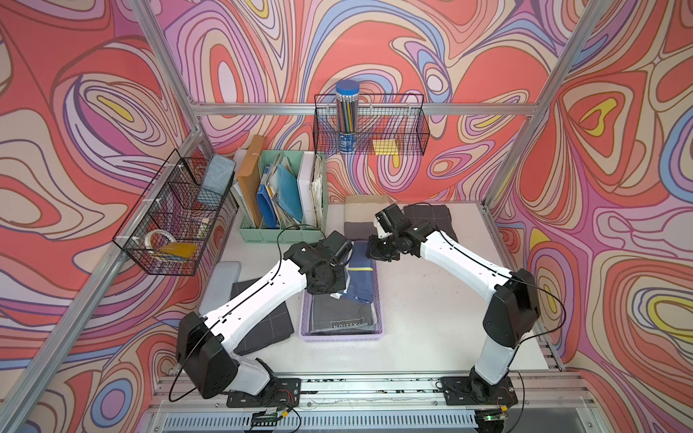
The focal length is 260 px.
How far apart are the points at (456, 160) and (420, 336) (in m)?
0.714
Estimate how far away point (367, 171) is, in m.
1.142
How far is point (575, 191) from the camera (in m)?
0.771
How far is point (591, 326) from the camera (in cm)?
73.2
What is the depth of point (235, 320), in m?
0.434
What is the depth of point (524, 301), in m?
0.496
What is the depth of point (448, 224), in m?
1.130
